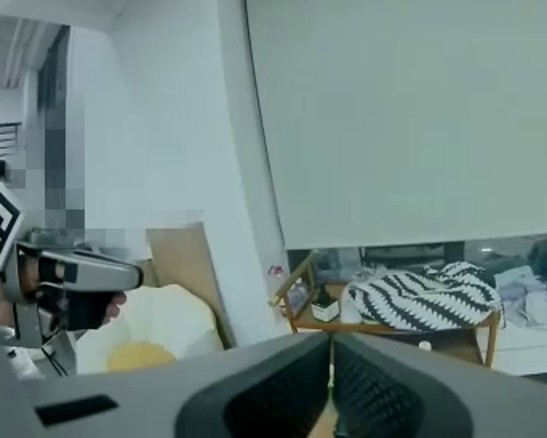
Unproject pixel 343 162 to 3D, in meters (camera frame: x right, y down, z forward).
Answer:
(0.321, -0.272, 1.090)

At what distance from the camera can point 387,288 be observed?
0.719m

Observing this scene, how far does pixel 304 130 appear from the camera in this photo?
45.78 inches

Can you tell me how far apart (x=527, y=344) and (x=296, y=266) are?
129.1 cm

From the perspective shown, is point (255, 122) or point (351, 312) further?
point (255, 122)

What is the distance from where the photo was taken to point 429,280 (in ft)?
2.383

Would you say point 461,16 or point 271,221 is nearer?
point 461,16

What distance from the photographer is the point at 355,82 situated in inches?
37.95

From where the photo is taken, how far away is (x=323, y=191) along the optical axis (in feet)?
3.876

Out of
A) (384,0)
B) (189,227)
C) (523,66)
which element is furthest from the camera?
(189,227)

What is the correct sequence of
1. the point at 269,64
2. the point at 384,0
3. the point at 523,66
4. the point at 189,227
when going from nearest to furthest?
1. the point at 523,66
2. the point at 384,0
3. the point at 269,64
4. the point at 189,227

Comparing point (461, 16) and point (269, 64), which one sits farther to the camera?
point (269, 64)

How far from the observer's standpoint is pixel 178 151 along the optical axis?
4.597 feet

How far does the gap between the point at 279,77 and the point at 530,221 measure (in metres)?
1.410

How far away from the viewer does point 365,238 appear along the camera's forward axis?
3.666 ft

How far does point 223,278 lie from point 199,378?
4.689 feet

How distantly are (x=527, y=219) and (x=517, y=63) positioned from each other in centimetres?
69.2

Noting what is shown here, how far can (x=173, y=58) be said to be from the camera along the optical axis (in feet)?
4.225

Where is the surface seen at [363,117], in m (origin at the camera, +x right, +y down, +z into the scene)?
(0.391, -0.465, 0.985)

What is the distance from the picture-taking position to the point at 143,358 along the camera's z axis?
1.244 metres

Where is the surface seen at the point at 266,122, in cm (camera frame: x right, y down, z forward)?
(-5.2, -52.1, 127.6)

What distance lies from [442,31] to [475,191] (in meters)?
0.725

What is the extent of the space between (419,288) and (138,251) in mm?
1995
